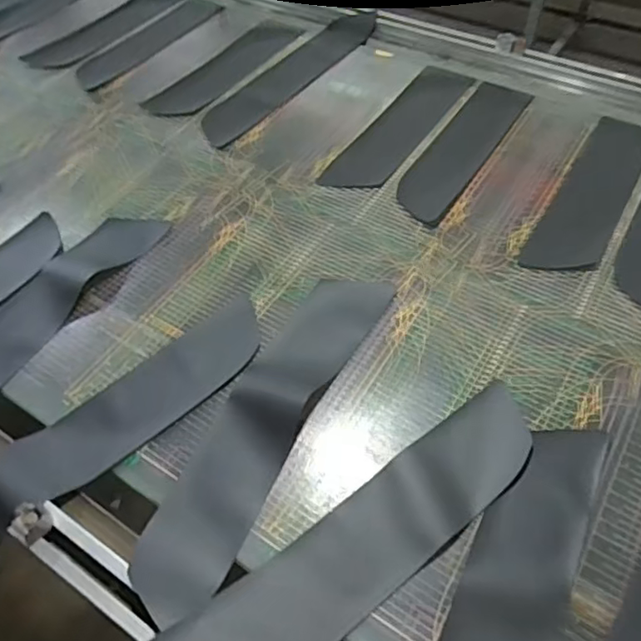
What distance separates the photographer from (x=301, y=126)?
1196 mm

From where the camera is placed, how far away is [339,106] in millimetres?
1230

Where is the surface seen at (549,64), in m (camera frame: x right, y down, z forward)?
(0.500, -0.558, 1.244)

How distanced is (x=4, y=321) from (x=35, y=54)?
0.993 meters

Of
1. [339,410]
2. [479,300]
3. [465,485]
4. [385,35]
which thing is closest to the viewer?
[465,485]

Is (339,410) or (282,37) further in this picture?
(282,37)

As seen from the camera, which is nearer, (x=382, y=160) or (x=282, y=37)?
(x=382, y=160)

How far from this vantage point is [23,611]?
1352 mm

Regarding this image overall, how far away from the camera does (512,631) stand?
1.991 feet

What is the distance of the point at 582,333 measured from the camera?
83.8 centimetres

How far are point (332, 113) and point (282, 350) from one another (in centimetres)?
61.8

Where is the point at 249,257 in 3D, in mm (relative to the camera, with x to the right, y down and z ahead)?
(-120, -106, 966)

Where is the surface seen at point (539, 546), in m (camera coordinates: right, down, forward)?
(0.252, 0.260, 0.657)

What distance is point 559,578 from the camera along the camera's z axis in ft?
2.096

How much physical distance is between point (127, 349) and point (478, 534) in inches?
21.86

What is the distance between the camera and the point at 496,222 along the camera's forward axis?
98.2 centimetres

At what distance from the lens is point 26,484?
0.717 meters

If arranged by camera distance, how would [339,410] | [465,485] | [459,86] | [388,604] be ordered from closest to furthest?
[388,604], [465,485], [339,410], [459,86]

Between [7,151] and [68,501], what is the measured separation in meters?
0.830

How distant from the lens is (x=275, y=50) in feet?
4.535

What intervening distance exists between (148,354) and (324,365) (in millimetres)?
267

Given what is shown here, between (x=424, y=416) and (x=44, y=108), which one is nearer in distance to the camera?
(x=424, y=416)

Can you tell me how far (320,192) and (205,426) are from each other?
50.3cm
